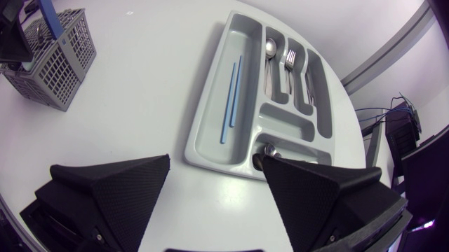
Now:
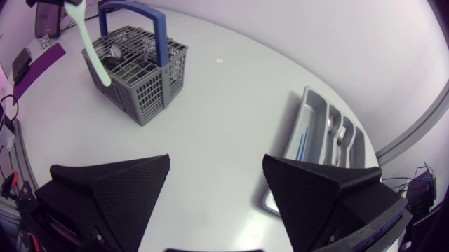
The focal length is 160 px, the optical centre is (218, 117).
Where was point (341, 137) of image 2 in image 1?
[291, 62]
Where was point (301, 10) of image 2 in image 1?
out of view
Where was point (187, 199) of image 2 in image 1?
hidden
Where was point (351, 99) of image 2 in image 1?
[299, 25]
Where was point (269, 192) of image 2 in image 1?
[188, 142]
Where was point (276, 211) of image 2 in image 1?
[206, 166]
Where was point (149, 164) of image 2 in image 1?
on the gripper
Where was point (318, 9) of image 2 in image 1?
out of view
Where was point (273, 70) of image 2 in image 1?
[195, 6]
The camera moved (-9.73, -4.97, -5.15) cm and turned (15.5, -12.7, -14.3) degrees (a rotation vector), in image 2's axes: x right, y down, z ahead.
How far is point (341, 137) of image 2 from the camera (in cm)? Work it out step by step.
In image 1: (291, 62)
Lens distortion: too large to triangulate
Depth ≈ 38.9 cm
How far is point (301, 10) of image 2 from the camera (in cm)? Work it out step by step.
In image 1: out of view, so can't triangulate
Depth ≈ 44.4 cm
